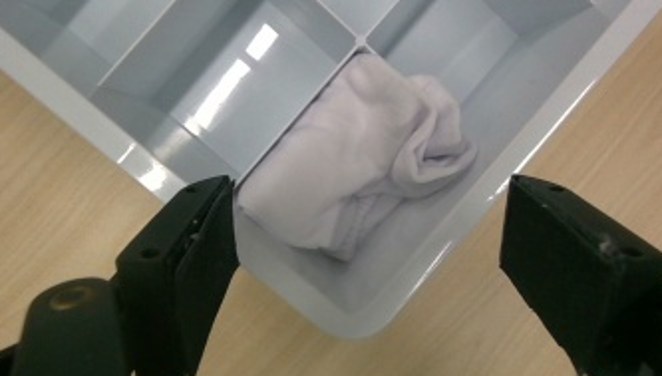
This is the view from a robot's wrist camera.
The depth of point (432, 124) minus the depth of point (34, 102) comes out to -48 mm.
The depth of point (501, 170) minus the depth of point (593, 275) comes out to 66 mm.
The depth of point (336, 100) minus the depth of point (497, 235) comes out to -68 mm.
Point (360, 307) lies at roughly 141 mm from the camera.
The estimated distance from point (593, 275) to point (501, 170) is 70 mm.
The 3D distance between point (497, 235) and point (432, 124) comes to 103 mm.
